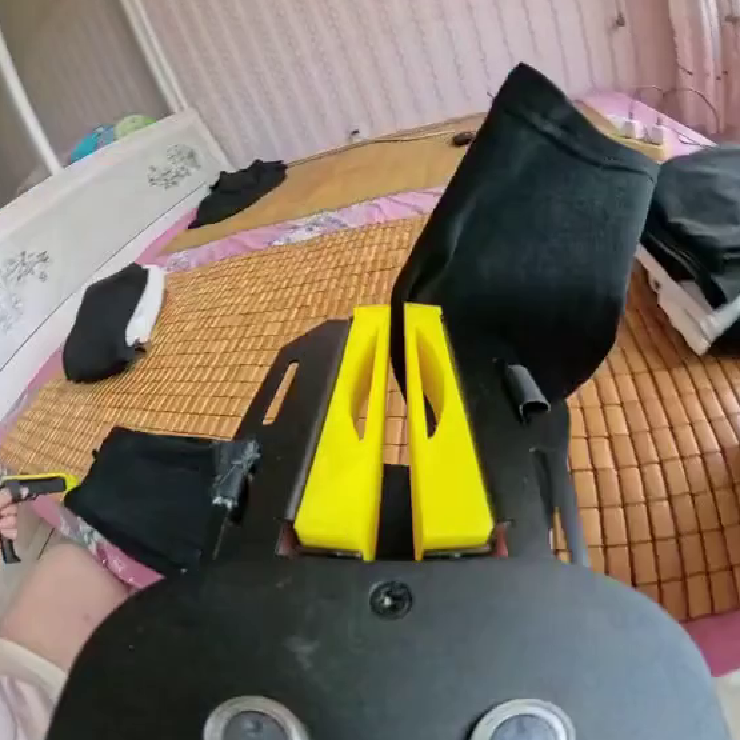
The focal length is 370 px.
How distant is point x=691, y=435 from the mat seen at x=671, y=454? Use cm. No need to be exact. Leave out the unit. 3
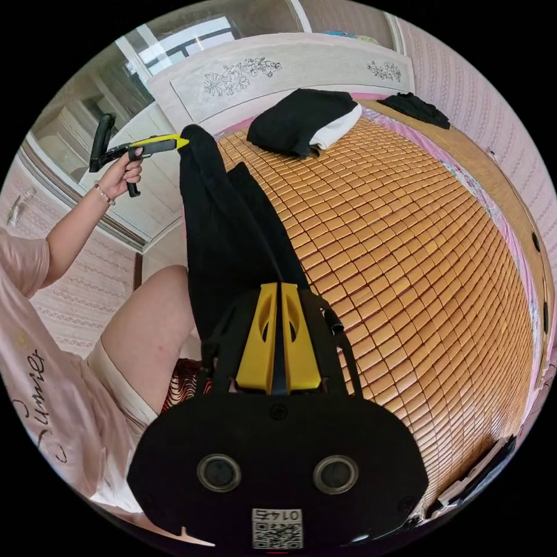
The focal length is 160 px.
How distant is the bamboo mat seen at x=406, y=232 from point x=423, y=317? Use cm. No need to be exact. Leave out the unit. 16
